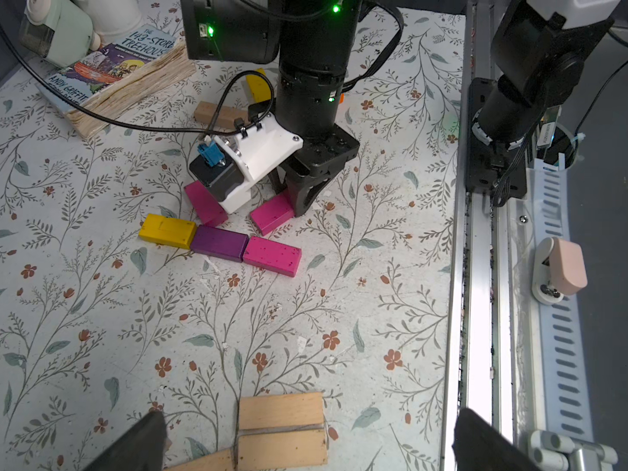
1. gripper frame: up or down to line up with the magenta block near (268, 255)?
down
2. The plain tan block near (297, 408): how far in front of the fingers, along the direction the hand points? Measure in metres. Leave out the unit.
0.112
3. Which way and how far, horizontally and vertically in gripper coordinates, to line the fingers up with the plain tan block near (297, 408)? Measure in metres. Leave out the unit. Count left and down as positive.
+0.009, +0.140
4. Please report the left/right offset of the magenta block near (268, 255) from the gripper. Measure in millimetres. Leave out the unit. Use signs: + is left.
+42
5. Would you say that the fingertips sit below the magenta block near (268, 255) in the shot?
yes
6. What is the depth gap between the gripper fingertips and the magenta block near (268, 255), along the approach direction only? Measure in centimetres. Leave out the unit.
22.4
